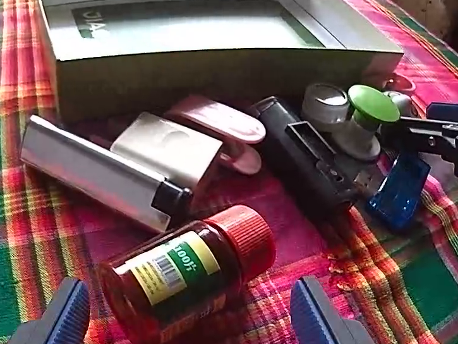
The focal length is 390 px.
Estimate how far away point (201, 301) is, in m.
0.114
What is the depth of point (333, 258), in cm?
16.2
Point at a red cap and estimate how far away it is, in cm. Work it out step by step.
Pixel: (239, 222)
Opposite edges: (228, 208), (266, 270)
Apparent size = √((266 − 228)² + (270 − 208)²) = 73 px
Real size ≈ 2.5 cm
Distance = focal length × real size ÷ apparent size = 390 × 2.5 ÷ 73 = 13.4 cm
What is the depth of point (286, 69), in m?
0.216
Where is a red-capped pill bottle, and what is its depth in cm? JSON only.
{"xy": [180, 277], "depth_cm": 11.1}
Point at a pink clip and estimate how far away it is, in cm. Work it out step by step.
Pixel: (232, 126)
Opposite edges: (172, 108), (255, 150)
Apparent size = √((255 − 172)² + (150 − 108)²) = 93 px
Real size ≈ 4.5 cm
Distance = focal length × real size ÷ apparent size = 390 × 4.5 ÷ 93 = 18.9 cm
